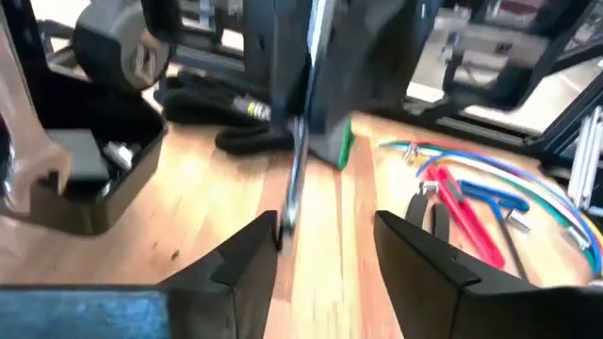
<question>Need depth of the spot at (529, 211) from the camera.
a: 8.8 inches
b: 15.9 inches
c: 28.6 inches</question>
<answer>b</answer>
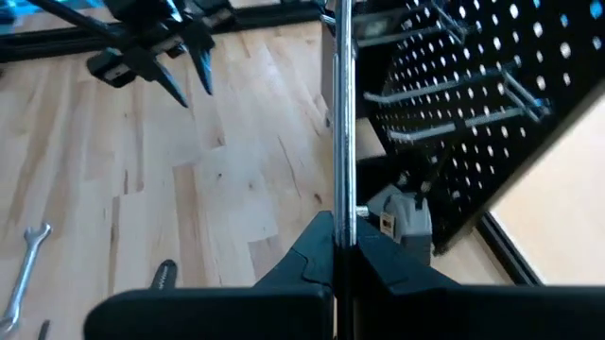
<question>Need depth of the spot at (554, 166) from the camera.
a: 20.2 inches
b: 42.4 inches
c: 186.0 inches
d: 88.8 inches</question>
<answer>a</answer>
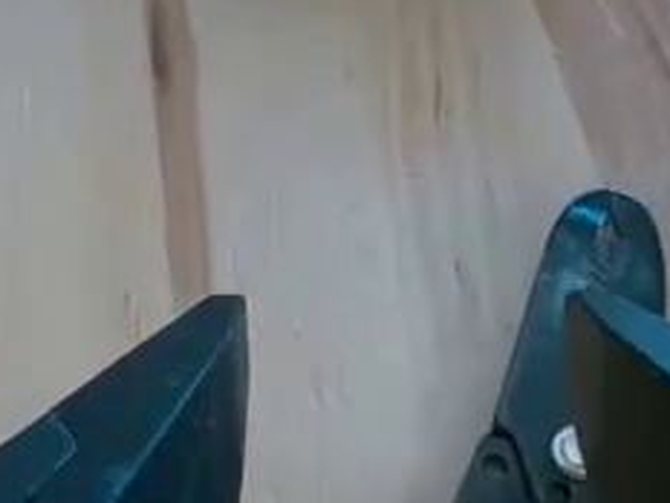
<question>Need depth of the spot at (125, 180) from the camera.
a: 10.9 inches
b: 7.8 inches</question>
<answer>b</answer>
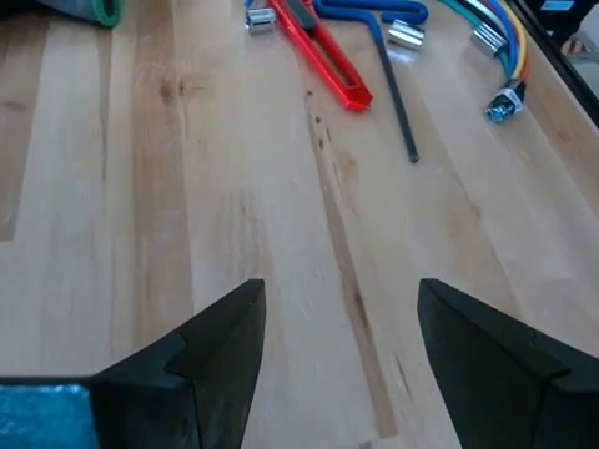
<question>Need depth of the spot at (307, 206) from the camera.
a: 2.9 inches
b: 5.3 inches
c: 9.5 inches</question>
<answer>c</answer>
